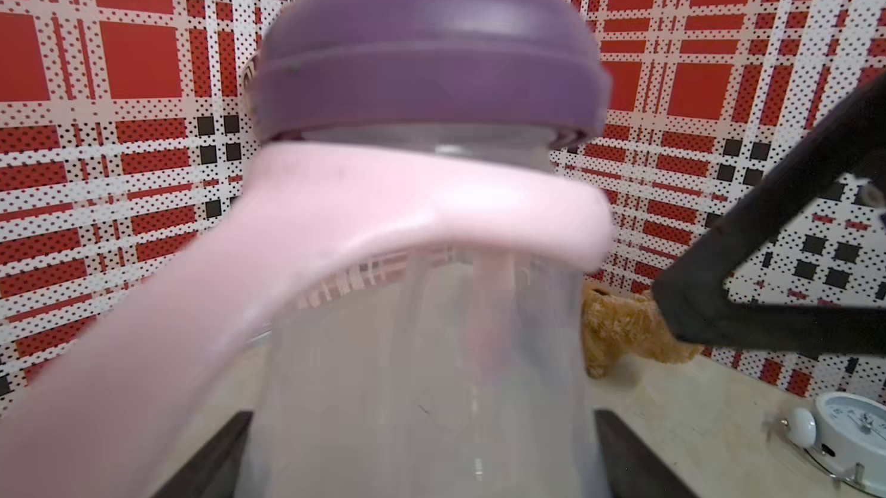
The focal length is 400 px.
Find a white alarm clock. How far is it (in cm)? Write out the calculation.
Pixel: (872, 446)
Edges: (839, 481), (878, 402)
Size in pixels = sqrt((878 - 839)^2 + (481 - 402)^2) = 88 px
Physical size: about 9.0 cm
Depth = focal length * physical size / size in pixels = 400 * 9.0 / 88 = 40.9 cm
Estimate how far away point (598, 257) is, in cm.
6.6
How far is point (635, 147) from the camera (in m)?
0.650
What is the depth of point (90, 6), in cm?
38.1
